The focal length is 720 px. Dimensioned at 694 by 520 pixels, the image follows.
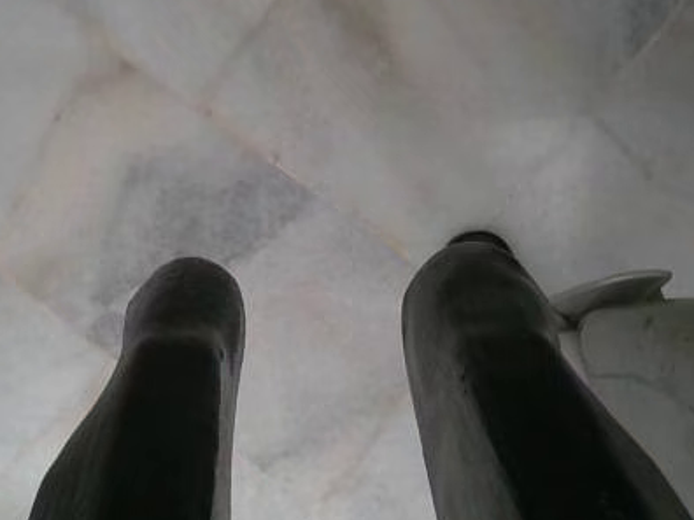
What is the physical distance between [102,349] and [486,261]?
0.58 metres

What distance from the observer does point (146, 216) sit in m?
0.61

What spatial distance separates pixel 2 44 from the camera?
60.3 centimetres

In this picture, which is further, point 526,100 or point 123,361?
point 526,100

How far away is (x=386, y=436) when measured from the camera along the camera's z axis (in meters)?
0.61

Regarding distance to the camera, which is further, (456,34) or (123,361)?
(456,34)

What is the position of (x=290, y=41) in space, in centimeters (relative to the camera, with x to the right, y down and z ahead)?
(-4.8, -18.0, 58.7)

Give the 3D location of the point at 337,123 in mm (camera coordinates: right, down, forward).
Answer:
(-9, -112, 591)

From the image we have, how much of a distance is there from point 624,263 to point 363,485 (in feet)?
0.93

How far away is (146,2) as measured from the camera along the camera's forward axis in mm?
592

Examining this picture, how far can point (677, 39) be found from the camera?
0.57 meters

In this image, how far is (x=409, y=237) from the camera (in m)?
0.60

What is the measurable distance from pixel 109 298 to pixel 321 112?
0.25 m

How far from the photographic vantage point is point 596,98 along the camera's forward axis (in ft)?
1.90

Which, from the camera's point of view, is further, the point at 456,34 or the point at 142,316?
the point at 456,34

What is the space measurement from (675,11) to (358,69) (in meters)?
0.24

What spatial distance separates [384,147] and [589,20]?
0.603 feet

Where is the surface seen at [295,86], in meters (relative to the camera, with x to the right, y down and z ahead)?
(-0.044, -0.143, 0.590)

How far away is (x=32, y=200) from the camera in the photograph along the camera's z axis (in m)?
0.61

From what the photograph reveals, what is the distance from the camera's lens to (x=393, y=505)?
0.62 m

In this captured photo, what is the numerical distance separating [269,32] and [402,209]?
18.3 cm
